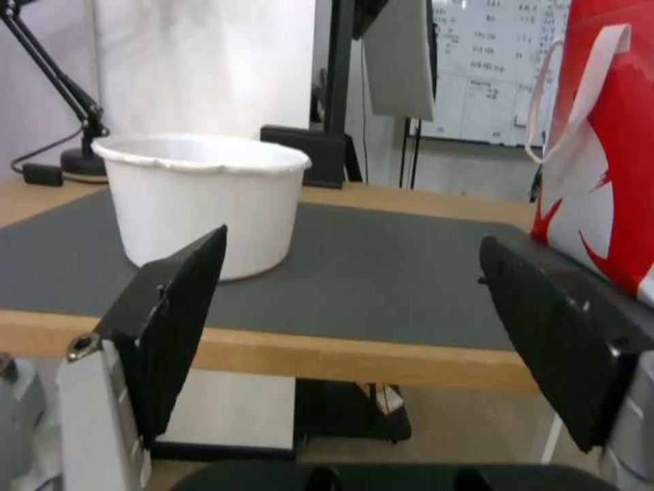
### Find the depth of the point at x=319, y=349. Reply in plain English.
Looking through the camera, the point at x=319, y=349 is about 289 millimetres away.

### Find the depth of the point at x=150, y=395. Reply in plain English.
Looking through the camera, the point at x=150, y=395 is about 83 millimetres away.

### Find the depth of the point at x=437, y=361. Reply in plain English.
Looking through the camera, the point at x=437, y=361 is about 293 millimetres away.

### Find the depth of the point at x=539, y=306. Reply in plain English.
Looking through the camera, the point at x=539, y=306 is about 97 millimetres away.

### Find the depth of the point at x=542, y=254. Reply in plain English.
Looking through the camera, the point at x=542, y=254 is about 521 millimetres away.

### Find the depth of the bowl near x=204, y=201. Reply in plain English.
Looking through the camera, the bowl near x=204, y=201 is about 311 millimetres away.

